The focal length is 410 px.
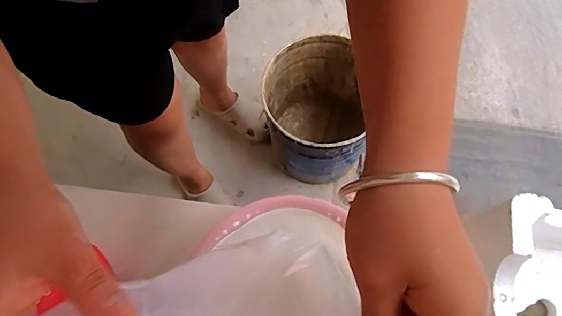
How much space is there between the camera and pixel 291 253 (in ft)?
1.354

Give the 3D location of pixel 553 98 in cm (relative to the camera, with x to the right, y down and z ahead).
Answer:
(88.9, -19.3, 132.3)

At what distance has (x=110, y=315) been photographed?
0.207m

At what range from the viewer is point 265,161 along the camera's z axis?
126.0cm

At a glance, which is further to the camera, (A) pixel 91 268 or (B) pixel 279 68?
(B) pixel 279 68

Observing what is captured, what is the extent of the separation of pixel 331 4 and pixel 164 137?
95.1cm

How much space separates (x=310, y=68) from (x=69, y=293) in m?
0.986

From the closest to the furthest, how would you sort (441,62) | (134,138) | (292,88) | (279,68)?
(441,62) < (134,138) < (279,68) < (292,88)

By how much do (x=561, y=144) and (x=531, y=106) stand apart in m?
0.162

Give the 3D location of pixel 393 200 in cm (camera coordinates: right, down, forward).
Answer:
(5.6, 2.1, 20.4)

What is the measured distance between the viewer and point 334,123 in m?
1.274

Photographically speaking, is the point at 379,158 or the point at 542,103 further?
the point at 542,103

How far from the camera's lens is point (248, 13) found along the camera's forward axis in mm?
1389

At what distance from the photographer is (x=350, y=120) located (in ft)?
4.148

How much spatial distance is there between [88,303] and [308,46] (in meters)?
0.902

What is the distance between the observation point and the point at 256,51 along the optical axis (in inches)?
55.12

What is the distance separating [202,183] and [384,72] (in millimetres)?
946

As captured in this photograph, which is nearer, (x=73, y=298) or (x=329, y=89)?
(x=73, y=298)

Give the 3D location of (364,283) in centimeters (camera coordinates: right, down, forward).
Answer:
(4.1, 6.2, 20.1)

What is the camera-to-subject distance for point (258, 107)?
1274 mm

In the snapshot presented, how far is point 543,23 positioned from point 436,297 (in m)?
1.572

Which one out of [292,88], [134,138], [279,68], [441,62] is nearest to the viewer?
[441,62]

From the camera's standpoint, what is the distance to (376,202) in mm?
210
